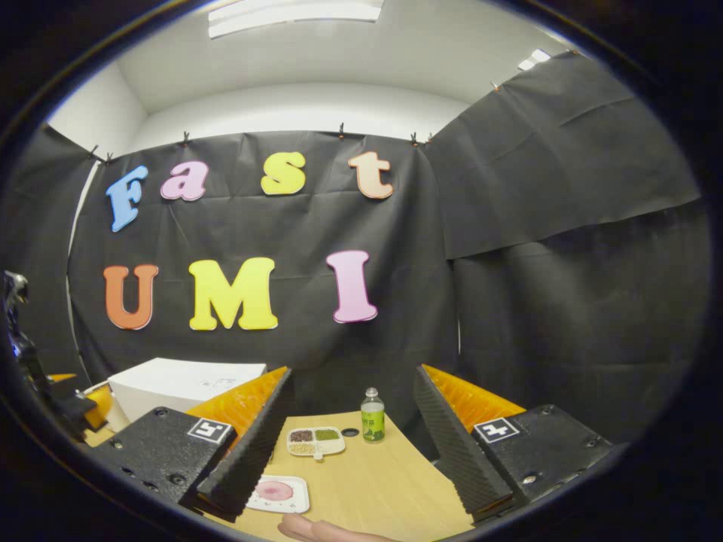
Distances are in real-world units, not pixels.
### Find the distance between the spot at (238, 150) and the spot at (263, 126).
Somewhere around 230 mm.

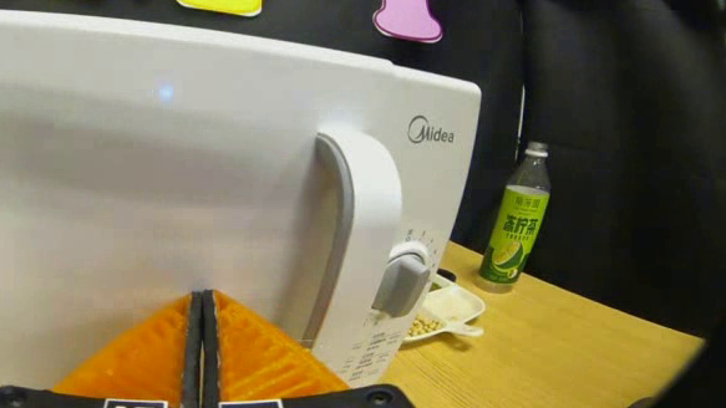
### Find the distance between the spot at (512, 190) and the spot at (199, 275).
Somewhere around 412 mm.

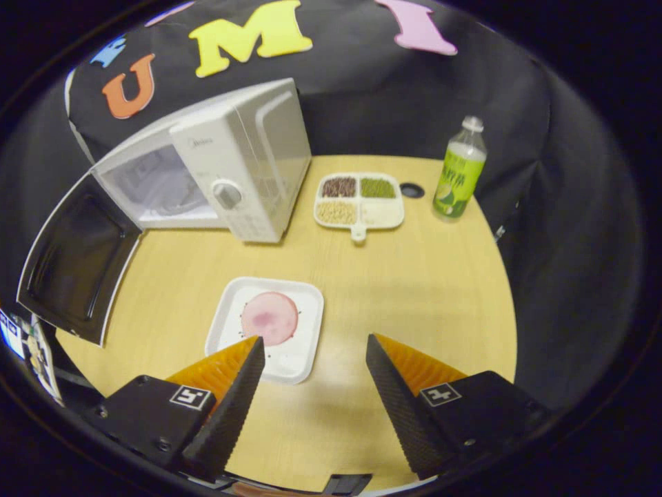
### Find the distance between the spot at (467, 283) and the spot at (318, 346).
Somewhere around 229 mm.

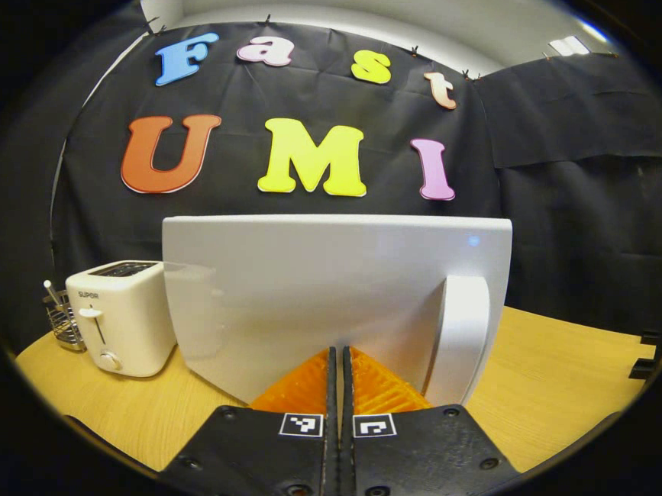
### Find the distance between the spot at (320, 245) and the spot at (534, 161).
Somewhere around 1148 mm.

